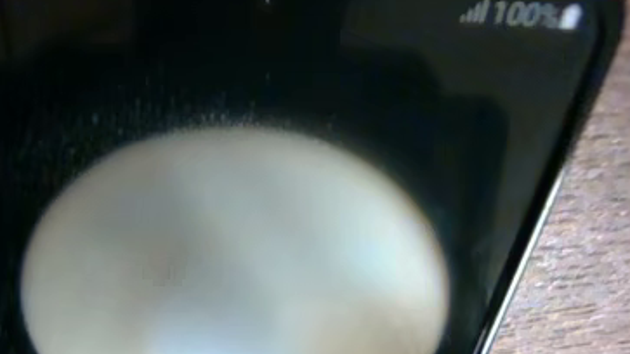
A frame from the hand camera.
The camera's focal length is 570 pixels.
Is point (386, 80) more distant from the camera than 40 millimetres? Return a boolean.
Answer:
true
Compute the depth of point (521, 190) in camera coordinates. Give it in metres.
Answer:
About 0.071 metres from the camera.
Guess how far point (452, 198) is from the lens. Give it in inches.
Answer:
Estimated at 2.7 inches.
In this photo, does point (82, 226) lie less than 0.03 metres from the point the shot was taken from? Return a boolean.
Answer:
false
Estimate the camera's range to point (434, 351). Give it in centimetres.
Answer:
Roughly 7.7 centimetres from the viewpoint.
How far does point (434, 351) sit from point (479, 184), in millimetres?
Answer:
About 24 millimetres.
